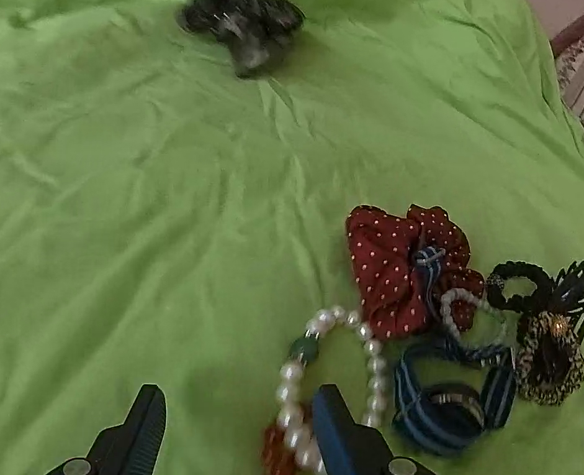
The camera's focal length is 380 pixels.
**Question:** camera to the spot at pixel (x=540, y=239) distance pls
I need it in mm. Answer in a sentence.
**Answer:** Looking through the camera, the spot at pixel (x=540, y=239) is about 290mm away.

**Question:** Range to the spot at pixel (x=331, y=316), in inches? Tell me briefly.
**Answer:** The spot at pixel (x=331, y=316) is at a depth of 6.6in.

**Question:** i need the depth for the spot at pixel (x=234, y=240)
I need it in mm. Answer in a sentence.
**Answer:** The distance from the camera to the spot at pixel (x=234, y=240) is 180mm.

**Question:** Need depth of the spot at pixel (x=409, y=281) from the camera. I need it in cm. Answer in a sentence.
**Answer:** Seen from the camera, the spot at pixel (x=409, y=281) lies at a depth of 18.0cm.

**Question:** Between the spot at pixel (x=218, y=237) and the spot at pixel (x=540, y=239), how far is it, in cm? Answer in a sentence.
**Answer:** The spot at pixel (x=218, y=237) lies at a distance from the spot at pixel (x=540, y=239) of about 28.1cm.

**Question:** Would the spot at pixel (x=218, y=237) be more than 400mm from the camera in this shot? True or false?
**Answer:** false

